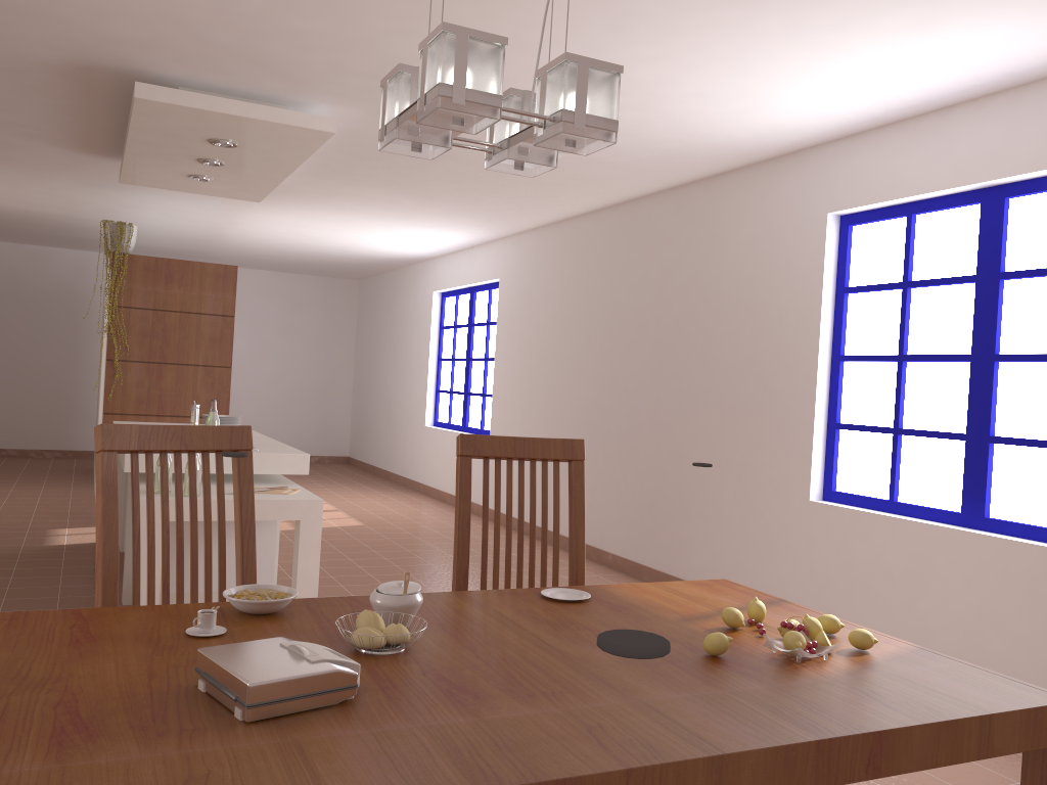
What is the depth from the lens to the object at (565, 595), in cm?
195.6
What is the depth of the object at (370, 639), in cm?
148.4
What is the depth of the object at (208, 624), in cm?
152.7
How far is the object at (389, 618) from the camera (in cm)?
150.7
